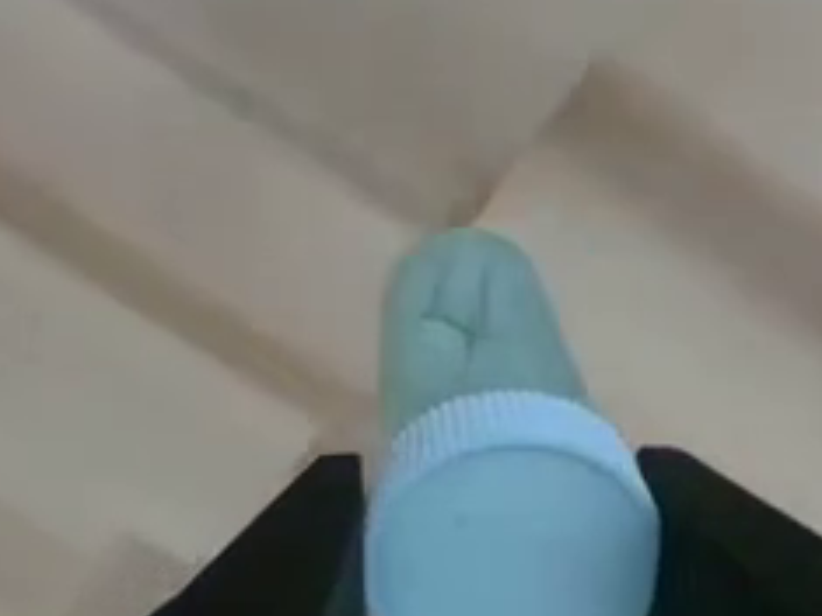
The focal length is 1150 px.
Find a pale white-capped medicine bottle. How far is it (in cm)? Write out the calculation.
Pixel: (491, 498)
Opposite edges: (372, 460), (641, 477)
Apparent size = √((641 − 372)² + (477 − 460)²) = 270 px
Actual size ≈ 2.3 cm
Distance from the camera = focal length × actual size / apparent size = 1150 × 2.3 / 270 = 9.8 cm
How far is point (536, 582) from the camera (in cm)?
9.4
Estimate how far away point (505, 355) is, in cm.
10.9
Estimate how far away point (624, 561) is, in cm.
9.4
